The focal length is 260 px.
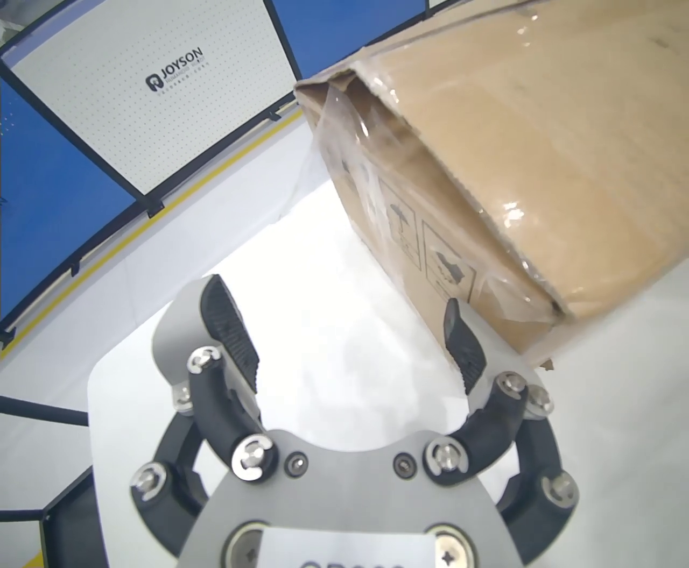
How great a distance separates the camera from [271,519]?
0.156ft

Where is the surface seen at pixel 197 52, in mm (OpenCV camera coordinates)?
(-958, -1436, 1492)

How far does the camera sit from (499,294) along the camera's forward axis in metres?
0.089

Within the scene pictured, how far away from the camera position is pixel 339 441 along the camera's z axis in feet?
0.686

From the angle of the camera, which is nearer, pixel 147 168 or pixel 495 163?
pixel 495 163

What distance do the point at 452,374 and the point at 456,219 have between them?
6.15 inches

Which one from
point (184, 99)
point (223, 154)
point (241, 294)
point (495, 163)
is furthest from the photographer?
point (223, 154)

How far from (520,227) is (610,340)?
0.632 feet

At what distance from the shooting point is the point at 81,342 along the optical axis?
1345 millimetres

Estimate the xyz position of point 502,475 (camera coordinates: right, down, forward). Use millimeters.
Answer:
(103, 131, 167)

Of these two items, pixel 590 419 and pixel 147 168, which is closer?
pixel 590 419

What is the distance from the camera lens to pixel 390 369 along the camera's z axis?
226 mm

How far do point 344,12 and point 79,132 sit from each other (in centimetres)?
203.4

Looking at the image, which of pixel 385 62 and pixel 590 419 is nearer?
pixel 385 62

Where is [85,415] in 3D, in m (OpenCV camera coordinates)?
(-0.483, 0.239, 0.432)

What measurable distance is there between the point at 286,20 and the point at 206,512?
2557 mm

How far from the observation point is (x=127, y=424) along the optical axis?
274 millimetres

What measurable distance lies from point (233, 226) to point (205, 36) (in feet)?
3.978

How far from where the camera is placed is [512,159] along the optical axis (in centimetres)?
8.4

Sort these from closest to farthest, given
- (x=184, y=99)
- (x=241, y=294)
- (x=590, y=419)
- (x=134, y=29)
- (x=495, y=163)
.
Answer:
(x=495, y=163)
(x=590, y=419)
(x=241, y=294)
(x=134, y=29)
(x=184, y=99)

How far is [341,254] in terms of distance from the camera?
308 mm

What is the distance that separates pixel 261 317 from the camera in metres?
0.296

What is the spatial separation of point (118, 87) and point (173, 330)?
84.18 inches
